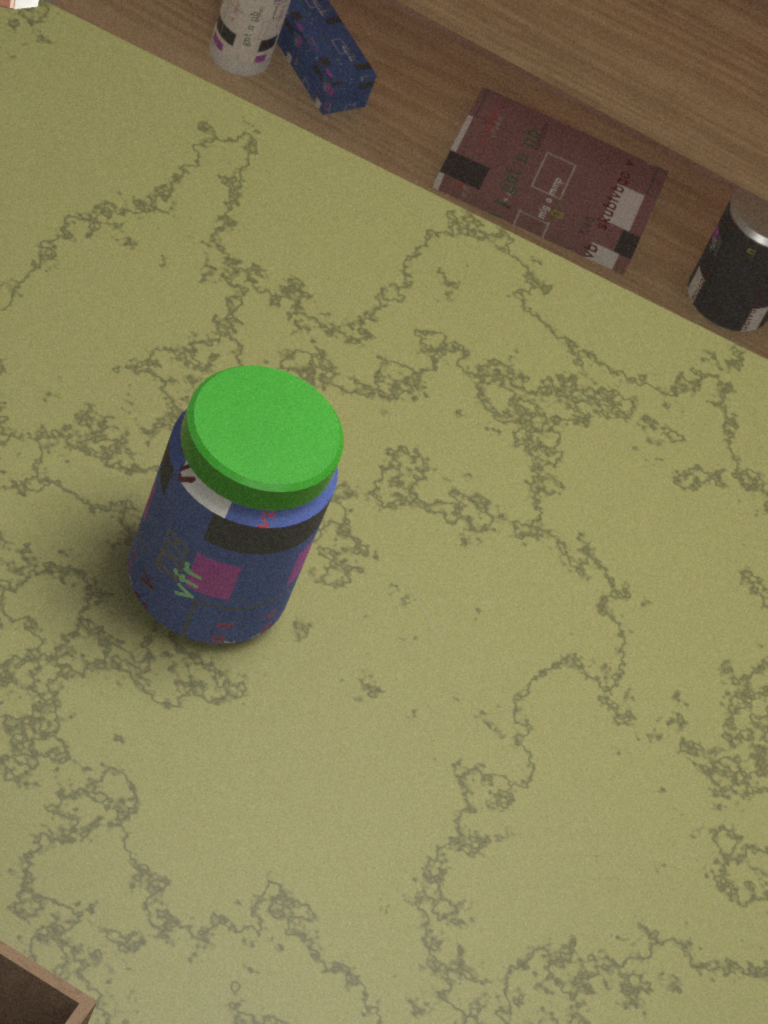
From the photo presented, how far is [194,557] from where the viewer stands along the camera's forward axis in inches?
45.86

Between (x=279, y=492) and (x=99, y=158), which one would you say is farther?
(x=99, y=158)

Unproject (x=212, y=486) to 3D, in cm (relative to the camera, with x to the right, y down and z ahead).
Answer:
(-6.1, -0.9, 113.9)

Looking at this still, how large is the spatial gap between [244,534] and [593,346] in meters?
0.26

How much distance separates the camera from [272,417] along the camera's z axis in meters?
1.15

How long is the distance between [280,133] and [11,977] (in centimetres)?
48.4

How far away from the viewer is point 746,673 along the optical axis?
4.167 ft

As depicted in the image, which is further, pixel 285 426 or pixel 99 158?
pixel 99 158

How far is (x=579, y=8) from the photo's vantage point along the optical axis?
99.35 inches

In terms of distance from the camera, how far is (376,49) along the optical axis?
2720 millimetres

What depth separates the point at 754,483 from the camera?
1334mm

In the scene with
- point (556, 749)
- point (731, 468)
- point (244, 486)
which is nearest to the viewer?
point (244, 486)

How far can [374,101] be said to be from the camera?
2681mm

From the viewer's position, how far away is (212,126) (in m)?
1.38

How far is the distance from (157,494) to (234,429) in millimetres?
46

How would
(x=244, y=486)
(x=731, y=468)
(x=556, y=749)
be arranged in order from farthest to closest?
(x=731, y=468) > (x=556, y=749) > (x=244, y=486)

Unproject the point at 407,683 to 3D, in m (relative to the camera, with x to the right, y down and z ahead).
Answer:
(0.009, 0.066, 1.221)

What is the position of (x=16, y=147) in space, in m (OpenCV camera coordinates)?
(-0.154, -0.153, 1.337)

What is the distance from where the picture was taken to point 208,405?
3.762 feet

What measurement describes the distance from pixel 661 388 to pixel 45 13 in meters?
0.31

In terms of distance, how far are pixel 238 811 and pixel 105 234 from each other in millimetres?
280

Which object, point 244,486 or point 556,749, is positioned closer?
point 244,486

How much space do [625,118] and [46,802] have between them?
4.631 ft
